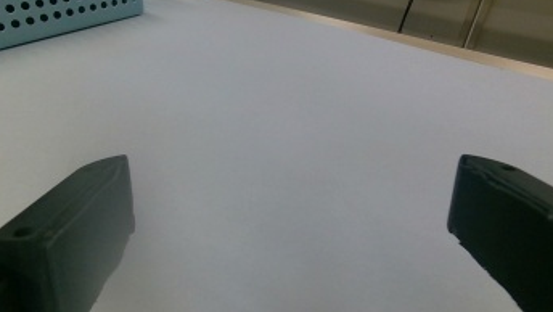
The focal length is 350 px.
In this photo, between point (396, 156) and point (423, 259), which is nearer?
point (423, 259)

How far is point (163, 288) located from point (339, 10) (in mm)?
1551

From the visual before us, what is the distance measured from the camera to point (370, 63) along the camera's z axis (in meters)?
0.366

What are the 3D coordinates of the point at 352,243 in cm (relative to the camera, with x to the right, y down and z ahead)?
(3.9, 4.5, 18.3)

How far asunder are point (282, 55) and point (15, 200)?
0.272 meters

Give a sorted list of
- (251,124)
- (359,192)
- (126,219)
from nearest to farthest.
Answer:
(126,219) < (359,192) < (251,124)

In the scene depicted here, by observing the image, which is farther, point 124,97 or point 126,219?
point 124,97

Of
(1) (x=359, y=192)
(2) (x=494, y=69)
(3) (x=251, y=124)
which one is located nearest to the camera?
(1) (x=359, y=192)

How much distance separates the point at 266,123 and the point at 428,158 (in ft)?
0.385

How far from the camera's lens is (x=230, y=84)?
1.037ft

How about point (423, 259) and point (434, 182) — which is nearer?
point (423, 259)

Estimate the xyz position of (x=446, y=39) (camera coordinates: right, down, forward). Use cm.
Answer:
(65.0, -44.8, 135.5)

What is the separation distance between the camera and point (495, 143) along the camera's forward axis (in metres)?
0.260

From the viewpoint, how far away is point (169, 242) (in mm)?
177

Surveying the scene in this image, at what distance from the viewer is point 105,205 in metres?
0.072

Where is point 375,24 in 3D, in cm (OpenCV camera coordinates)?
(41.0, -54.7, 145.8)

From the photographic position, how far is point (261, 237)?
0.183 metres

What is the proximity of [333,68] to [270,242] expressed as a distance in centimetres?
22.5

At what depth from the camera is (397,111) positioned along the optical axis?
0.290m

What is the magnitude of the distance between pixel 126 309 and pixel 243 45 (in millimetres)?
309

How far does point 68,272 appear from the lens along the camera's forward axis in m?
0.059

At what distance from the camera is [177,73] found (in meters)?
0.329
